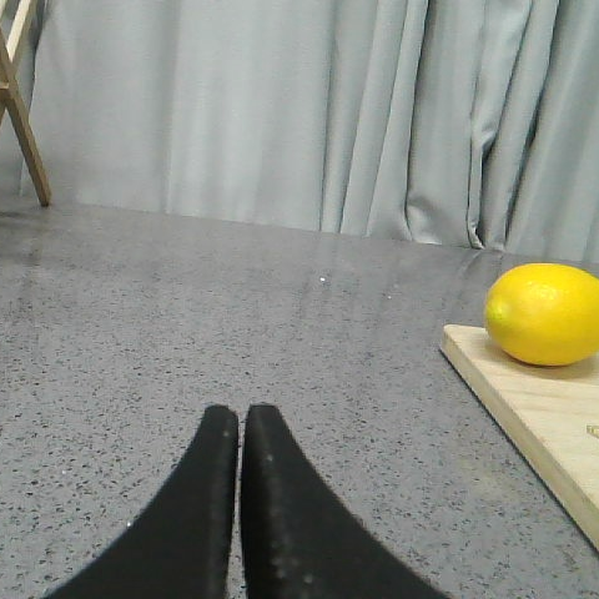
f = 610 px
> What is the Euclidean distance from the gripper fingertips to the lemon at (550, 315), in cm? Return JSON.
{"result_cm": 31.0}
